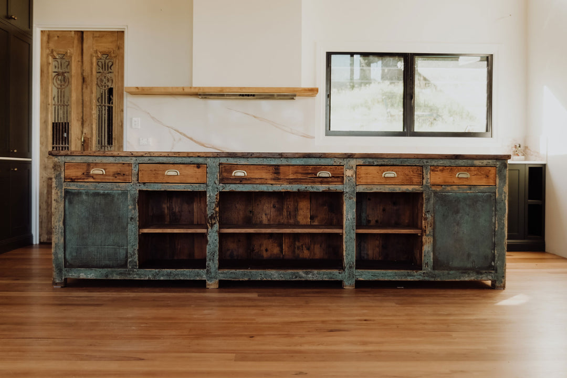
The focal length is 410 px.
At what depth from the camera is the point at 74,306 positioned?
2314 mm

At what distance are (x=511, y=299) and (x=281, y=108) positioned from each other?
2660 mm

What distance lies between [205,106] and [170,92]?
1.19 ft

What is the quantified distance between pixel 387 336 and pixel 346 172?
112 centimetres

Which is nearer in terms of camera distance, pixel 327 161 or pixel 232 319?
pixel 232 319

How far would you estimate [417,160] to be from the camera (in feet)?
8.84

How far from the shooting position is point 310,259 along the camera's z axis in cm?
307

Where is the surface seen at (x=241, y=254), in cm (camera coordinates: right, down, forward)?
(-31, 49, 306)

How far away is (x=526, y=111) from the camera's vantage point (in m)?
4.52

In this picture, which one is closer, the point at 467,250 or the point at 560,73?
the point at 467,250

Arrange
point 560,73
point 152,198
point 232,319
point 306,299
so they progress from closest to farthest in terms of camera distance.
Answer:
point 232,319
point 306,299
point 152,198
point 560,73

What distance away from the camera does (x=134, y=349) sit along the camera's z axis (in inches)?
68.0

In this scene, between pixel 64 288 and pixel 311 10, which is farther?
pixel 311 10

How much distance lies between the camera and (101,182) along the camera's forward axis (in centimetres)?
268

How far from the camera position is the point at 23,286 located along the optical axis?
8.88 ft

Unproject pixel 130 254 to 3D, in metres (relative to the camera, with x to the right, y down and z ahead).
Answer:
(-0.99, 0.43, 2.69)

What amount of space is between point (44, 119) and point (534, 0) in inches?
213

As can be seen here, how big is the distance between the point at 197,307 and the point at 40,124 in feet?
11.0

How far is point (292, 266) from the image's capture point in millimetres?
2797

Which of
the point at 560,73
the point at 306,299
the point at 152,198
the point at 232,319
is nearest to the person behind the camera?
the point at 232,319

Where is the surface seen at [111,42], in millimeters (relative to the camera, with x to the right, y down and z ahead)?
(-1856, -1580, 4441)

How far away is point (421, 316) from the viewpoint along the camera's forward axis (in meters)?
2.19

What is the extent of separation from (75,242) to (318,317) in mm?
1661
